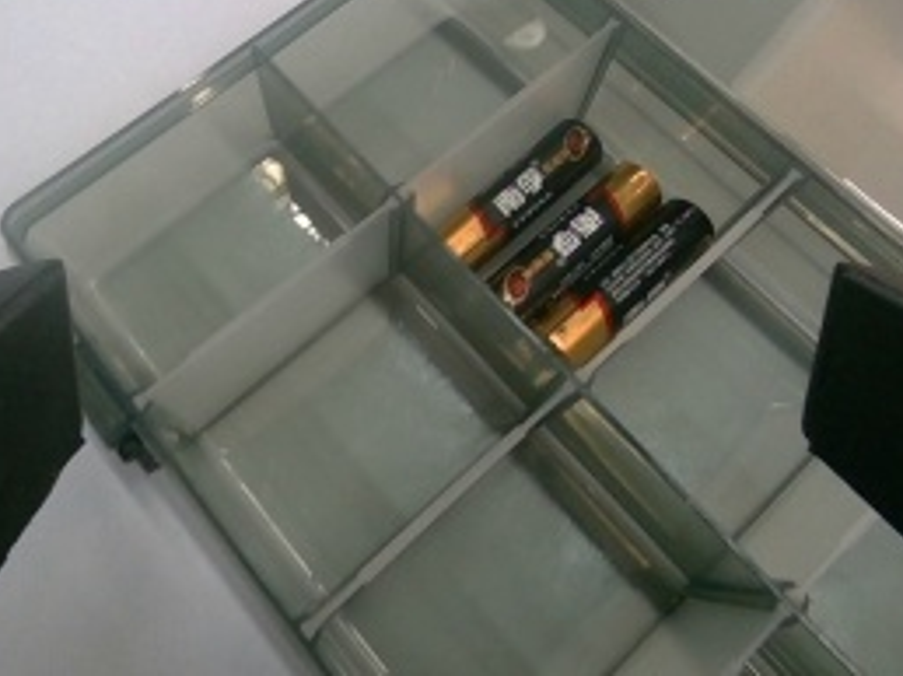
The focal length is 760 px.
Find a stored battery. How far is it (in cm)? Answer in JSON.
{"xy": [596, 225], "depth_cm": 17.4}
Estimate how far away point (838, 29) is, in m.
0.210
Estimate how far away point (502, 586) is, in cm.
16.2
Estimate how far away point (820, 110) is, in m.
0.201
